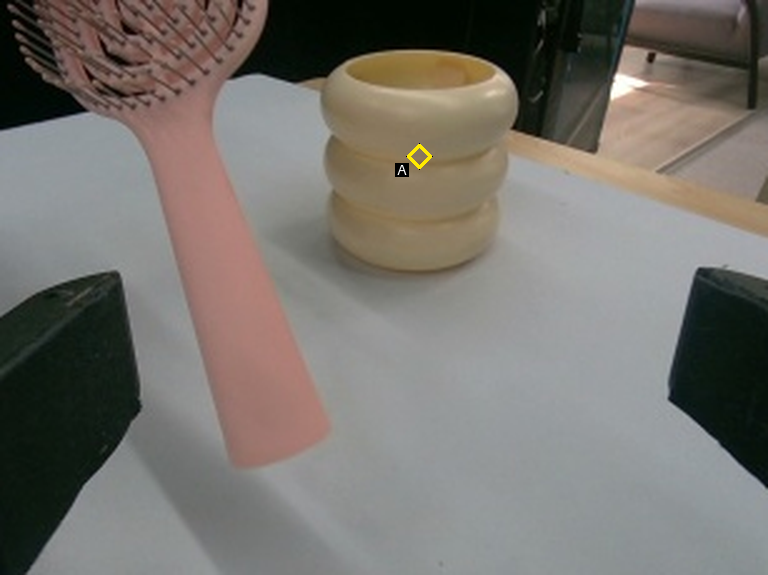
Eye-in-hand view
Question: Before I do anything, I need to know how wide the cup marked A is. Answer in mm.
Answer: 96

